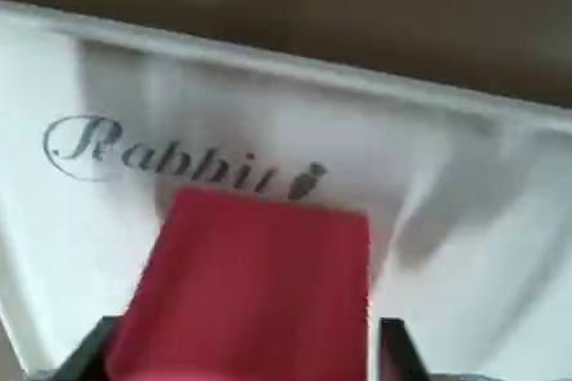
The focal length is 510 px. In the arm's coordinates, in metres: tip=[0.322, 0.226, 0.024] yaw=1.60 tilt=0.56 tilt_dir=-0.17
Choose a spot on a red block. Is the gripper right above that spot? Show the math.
Red block: pixel (237, 362)
Where the gripper would land: (255, 332)
Offset right in the image ≈ 0.002 m
Offset up in the image ≈ 0.029 m (as if seen from straight overhead; perspective puts the point's pixel below the landing spot)
Image right, in the arm's axes = (cos(yaw), sin(yaw)) = (cos(1.60), sin(1.60)) = (-0.029, 1.000)
Image up, in the arm's axes = (-sin(yaw), cos(yaw)) = (-1.000, -0.029)
Move = offset right · image right + offset up · image up = 0.002 · (-0.029, 1.000) + 0.029 · (-1.000, -0.029) = (-0.029, 0.001) m
Target = tip + move = (0.322, 0.226) + (-0.029, 0.001) = (0.293, 0.227) m
Length of the move = √((-0.029)² + 0.001²) = 0.029 m
Lined up (within 0.02 m)? 0.029 ≥ 0.02, so no
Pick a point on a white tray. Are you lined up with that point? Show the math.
White tray: pixel (534, 246)
Where the gripper would land: (255, 332)
Offset right in the image ≈ 0.084 m
Offset up in the image ≈ 0.020 m
Image right, in the arm's axes = (cos(yaw), sin(yaw)) = (cos(1.60), sin(1.60)) = (-0.029, 1.000)
Image up, in the arm's axes = (-sin(yaw), cos(yaw)) = (-1.000, -0.029)
Move = offset right · image right + offset up · image up = 0.084 · (-0.029, 1.000) + 0.020 · (-1.000, -0.029) = (-0.022, 0.083) m
Target = tip + move = (0.322, 0.226) + (-0.022, 0.083) = (0.300, 0.309) m
Length of the move = √((-0.022)² + 0.083²) = 0.086 m
Lined up (within 0.02 m)? 0.086 ≥ 0.02, so no
